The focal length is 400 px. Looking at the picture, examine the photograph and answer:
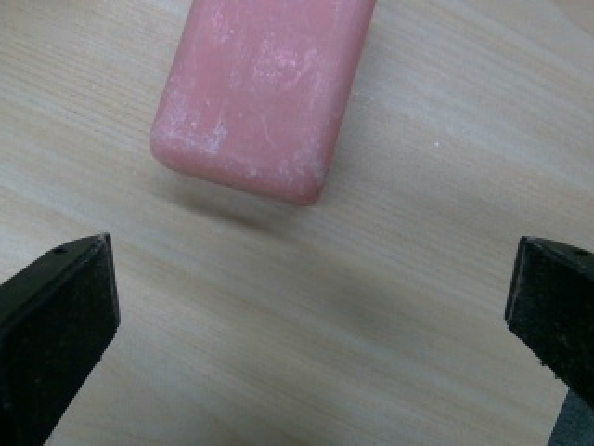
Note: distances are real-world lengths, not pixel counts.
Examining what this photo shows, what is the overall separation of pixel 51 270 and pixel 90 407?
0.092 m

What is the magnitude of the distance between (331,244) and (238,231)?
0.033 m

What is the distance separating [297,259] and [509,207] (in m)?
0.077

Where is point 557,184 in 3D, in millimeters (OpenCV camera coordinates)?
(93, -14, 148)

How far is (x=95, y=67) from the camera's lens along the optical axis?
142mm

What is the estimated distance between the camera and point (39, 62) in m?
0.141

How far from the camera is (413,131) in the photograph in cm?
14.6

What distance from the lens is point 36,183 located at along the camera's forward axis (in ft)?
0.454

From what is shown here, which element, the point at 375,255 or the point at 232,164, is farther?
the point at 375,255

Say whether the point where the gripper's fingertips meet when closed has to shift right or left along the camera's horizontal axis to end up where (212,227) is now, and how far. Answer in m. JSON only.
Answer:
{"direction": "left", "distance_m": 0.033}

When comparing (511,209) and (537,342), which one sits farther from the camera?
(511,209)

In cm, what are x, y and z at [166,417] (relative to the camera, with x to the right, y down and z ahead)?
(-4.5, 6.7, 13.7)

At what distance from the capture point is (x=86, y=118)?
141mm

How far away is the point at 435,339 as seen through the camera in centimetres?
14.3

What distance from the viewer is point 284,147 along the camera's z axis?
11.3 cm

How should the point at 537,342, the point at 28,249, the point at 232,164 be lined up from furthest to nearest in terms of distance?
the point at 28,249
the point at 232,164
the point at 537,342

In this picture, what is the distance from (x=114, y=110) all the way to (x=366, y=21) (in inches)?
3.57

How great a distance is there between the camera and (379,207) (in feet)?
0.474

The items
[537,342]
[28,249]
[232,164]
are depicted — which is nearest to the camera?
[537,342]

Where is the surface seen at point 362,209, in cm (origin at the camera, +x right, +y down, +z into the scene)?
(2.3, -0.5, 14.4)

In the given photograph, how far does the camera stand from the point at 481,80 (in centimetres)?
14.8

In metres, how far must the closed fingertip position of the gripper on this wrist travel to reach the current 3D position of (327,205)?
0.034

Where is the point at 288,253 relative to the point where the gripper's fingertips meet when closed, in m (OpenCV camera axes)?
(-0.006, 0.004, 0.029)

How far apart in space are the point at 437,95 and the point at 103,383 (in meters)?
0.156

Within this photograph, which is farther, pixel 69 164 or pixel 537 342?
pixel 69 164

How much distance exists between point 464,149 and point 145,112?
11.5 cm

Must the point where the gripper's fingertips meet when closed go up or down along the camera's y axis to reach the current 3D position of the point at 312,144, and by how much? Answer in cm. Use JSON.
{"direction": "up", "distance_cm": 2.8}
